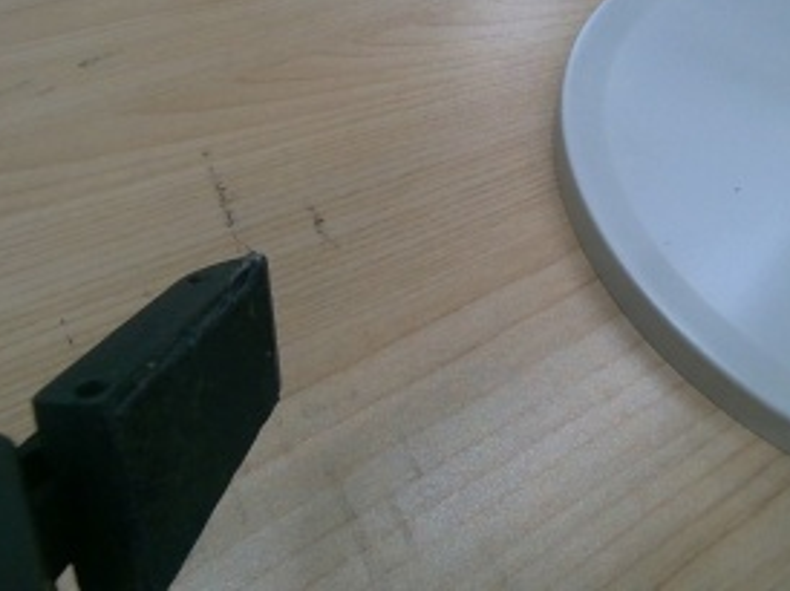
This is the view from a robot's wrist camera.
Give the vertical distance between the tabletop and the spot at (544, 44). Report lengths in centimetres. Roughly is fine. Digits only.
0
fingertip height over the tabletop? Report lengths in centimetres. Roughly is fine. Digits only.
4
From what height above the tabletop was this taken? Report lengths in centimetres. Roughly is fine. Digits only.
14
